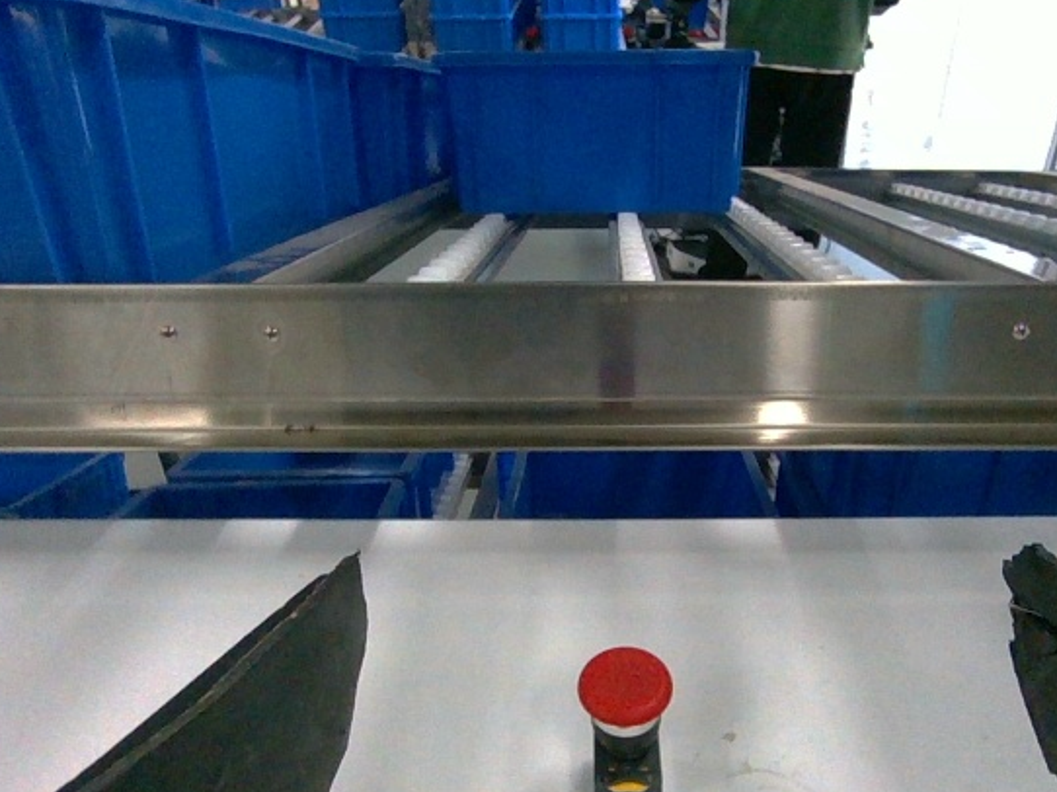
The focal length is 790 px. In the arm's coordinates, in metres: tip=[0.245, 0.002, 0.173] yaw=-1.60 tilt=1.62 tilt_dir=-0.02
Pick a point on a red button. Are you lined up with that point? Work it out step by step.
Red button: at (625, 730)
Where the gripper would land if lowered straight down: below the image
Error right in the image: about -0.002 m
Error up in the image: about 0.138 m
Image right, in the arm's axes = (cos(yaw), sin(yaw)) = (cos(-1.60), sin(-1.60)) = (-0.029, -1.000)
Image up, in the arm's axes = (-sin(yaw), cos(yaw)) = (1.000, -0.029)
Move = error right * image right + error up * image up = -0.002 * (-0.029, -1.000) + 0.138 * (1.000, -0.029) = (0.138, -0.002) m
New position = tip + move = (0.245, 0.002) + (0.138, -0.002) = (0.383, 0.000) m
Length of the move = sqrt(0.138^2 + (-0.002)^2) = 0.138 m
Lined up (within 0.02 m)? 0.138 >= 0.02, so no
